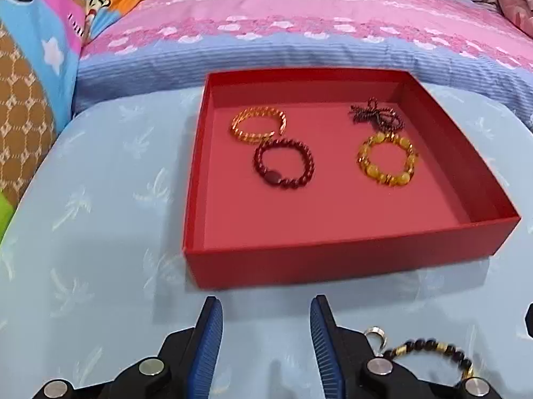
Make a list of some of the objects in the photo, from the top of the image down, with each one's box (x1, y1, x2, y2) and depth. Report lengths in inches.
- red box: [182, 68, 520, 289], 10.1 in
- gold bracelet: [230, 106, 287, 144], 13.9 in
- gold bracelet: [357, 132, 418, 186], 11.4 in
- dark red bead bracelet: [253, 138, 315, 189], 11.3 in

